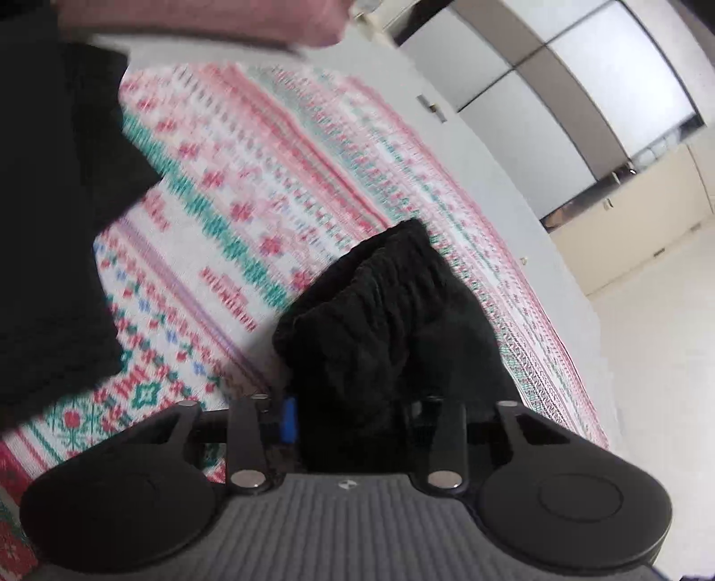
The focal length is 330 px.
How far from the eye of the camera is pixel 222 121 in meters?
0.222

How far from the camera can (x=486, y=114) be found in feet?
5.494

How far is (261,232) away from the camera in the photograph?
0.198m

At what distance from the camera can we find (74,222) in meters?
0.100

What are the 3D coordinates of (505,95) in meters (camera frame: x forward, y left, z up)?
(1.567, -0.921, 1.227)

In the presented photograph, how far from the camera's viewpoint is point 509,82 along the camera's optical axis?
1511 mm

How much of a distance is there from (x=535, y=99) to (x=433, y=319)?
207.1cm

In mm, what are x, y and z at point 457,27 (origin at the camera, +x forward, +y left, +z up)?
(1456, -651, 1674)

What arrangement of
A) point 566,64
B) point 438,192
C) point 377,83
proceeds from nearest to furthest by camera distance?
point 438,192 → point 377,83 → point 566,64

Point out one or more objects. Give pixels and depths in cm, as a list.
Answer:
- patterned blanket (277, 188): 22.8 cm
- wardrobe doors (581, 103): 136.4 cm

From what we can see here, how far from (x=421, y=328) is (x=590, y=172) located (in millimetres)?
2140

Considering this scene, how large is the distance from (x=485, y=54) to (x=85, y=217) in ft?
7.218

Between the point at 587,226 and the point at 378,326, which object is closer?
the point at 378,326

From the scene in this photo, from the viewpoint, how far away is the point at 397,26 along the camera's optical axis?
1601 millimetres

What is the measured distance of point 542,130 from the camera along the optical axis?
1567 mm

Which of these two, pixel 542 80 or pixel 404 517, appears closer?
pixel 404 517

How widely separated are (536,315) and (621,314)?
89.91 inches

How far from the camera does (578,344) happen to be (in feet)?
2.257
